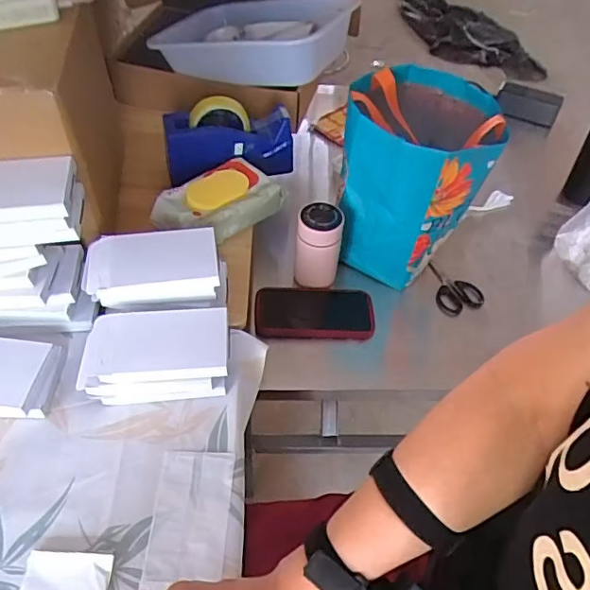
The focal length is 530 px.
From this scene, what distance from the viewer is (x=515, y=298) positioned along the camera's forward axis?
855mm

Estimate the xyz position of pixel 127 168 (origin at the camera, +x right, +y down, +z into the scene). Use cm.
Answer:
(-28.5, -21.4, 90.0)

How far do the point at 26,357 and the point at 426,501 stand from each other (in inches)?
18.73

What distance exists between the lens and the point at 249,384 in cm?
67.8

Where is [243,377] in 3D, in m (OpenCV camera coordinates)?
(-0.066, 0.105, 0.675)

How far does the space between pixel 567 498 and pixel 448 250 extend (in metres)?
0.677

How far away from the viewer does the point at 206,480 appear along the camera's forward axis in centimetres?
56.2

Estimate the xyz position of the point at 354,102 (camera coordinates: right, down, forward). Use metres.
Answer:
(0.081, -0.265, 0.730)

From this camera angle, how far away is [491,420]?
356mm

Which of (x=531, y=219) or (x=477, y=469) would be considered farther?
(x=531, y=219)

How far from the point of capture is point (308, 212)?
0.750 metres

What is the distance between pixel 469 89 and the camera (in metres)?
0.780

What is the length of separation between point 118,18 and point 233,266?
0.617 m

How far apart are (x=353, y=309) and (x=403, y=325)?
86 millimetres

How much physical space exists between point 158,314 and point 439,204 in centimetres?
39.6

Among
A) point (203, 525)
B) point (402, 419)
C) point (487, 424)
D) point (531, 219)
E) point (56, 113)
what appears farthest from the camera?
point (531, 219)

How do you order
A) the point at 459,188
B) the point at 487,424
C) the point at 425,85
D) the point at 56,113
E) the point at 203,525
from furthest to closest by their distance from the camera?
the point at 425,85 > the point at 459,188 > the point at 56,113 > the point at 203,525 > the point at 487,424

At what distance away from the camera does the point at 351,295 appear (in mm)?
822

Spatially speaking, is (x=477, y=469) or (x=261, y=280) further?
(x=261, y=280)

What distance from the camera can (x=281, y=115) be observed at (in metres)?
0.881

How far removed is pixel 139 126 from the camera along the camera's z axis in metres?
1.020

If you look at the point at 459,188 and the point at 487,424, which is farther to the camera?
the point at 459,188

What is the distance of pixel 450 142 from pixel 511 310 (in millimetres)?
300
